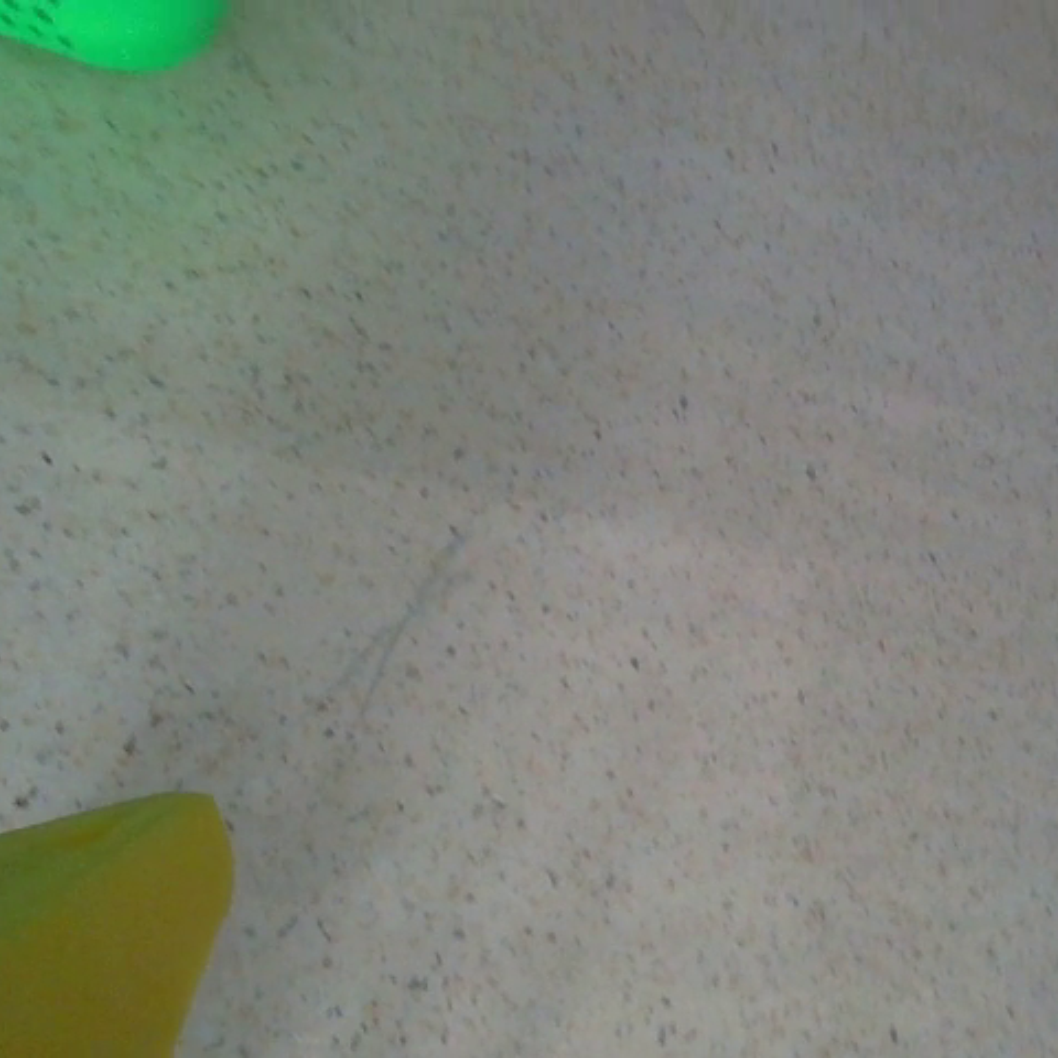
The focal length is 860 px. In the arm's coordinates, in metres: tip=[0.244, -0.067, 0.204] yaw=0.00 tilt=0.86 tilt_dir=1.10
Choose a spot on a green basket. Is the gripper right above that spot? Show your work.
Green basket: pixel (115, 34)
Spot straight below the gripper: (357, 787)
Gap right in the image ≈ -0.093 m
Gap up in the image ≈ 0.210 m
Image right, in the arm's axes = (cos(yaw), sin(yaw)) = (cos(0.00), sin(0.00)) = (1.000, 0.000)
Image up, in the arm's axes = (-sin(yaw), cos(yaw)) = (0.000, 1.000)
Move = gap right × image right + gap up × image up = -0.093 × (1.000, 0.000) + 0.210 × (0.000, 1.000) = (-0.093, 0.210) m
New position = tip + move = (0.244, -0.067) + (-0.093, 0.210) = (0.151, 0.143) m
Distance to move = √((-0.093)² + 0.210²) = 0.230 m
Lined up (within 0.02 m)? 0.230 ≥ 0.02, so no
